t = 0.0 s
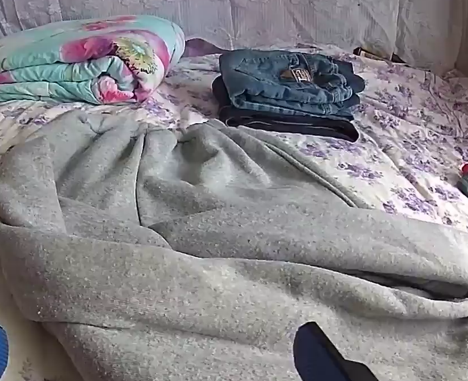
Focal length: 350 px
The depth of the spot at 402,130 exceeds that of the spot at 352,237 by 17 inches.
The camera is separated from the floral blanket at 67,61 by 21 inches.
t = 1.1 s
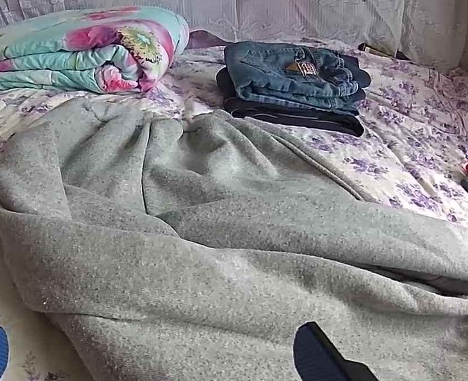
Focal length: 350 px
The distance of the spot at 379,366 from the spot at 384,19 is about 37 inches.
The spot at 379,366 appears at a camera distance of 7 inches.
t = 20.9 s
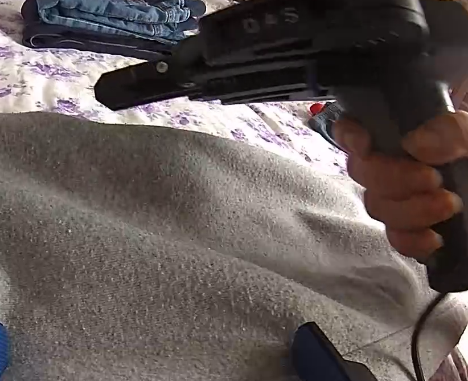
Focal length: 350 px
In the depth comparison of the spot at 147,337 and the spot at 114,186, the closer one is the spot at 147,337.
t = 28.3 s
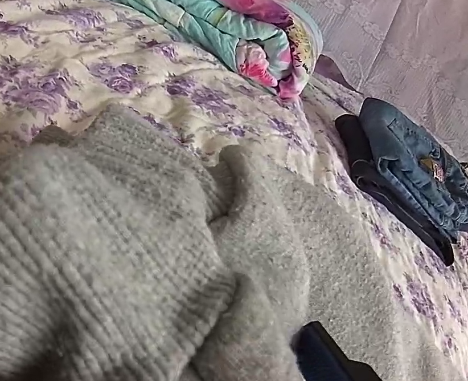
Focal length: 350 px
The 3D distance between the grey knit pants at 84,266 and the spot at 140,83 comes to 10 inches.
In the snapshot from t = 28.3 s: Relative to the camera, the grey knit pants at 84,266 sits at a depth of 2 inches.
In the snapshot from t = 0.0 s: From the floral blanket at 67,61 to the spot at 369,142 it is 21 inches.
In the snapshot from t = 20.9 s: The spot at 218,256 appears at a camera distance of 5 inches.
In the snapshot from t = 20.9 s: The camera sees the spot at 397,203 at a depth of 6 inches.
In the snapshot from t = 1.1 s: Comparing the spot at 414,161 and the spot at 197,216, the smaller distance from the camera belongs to the spot at 197,216.
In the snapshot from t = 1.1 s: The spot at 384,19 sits 33 inches from the camera.
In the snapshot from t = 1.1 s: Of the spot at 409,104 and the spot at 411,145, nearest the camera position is the spot at 411,145.
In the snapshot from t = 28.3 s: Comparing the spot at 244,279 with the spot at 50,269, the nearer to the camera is the spot at 50,269.
